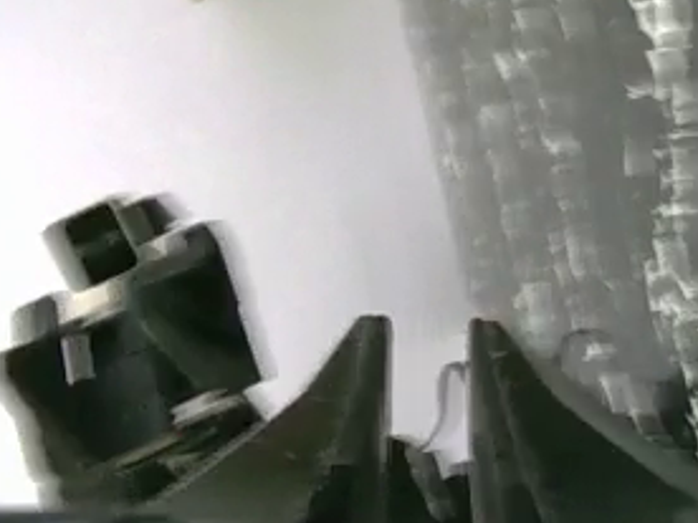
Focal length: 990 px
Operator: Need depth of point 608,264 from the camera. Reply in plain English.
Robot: About 44.2 cm from the camera.
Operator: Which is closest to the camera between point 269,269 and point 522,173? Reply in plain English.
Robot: Point 522,173 sits closer.
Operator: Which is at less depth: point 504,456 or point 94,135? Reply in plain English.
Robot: I'd say point 504,456.
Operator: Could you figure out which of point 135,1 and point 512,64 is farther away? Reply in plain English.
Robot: Farther: point 135,1
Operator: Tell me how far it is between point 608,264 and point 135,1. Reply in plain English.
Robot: Roughly 57.5 cm.
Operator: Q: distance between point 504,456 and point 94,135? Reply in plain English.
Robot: Roughly 83.9 cm.
